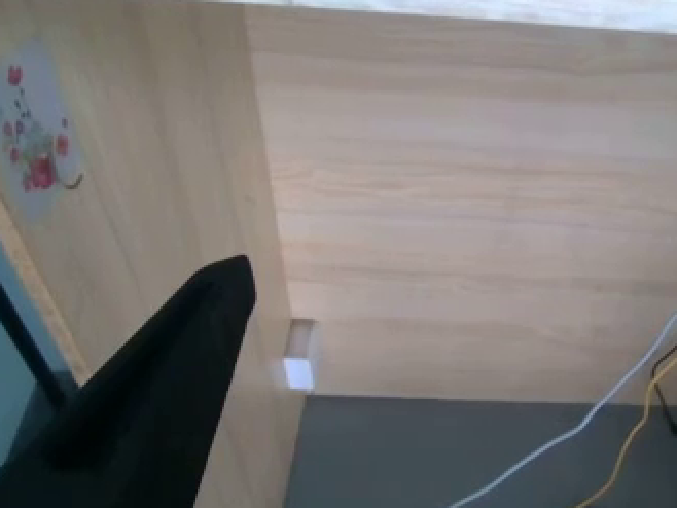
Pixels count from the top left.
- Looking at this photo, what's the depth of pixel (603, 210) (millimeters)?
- Roughly 877 mm.
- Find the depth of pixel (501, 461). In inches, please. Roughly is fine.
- Roughly 43 in.
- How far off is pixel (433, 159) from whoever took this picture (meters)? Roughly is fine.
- Roughly 0.85 m.
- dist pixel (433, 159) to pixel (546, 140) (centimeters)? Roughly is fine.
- Roughly 14 cm.
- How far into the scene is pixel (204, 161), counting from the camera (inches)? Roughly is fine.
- Roughly 26 in.
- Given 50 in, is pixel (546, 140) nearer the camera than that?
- Yes.
